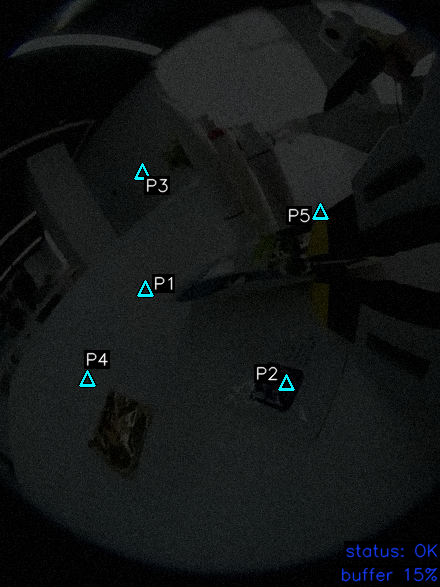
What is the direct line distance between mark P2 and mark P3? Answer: approx. 3.002 metres
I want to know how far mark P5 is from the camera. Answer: approx. 0.190 metres
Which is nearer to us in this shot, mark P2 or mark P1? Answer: mark P2
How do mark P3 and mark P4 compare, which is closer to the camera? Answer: mark P4
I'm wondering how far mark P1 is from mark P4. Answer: approx. 0.146 metres
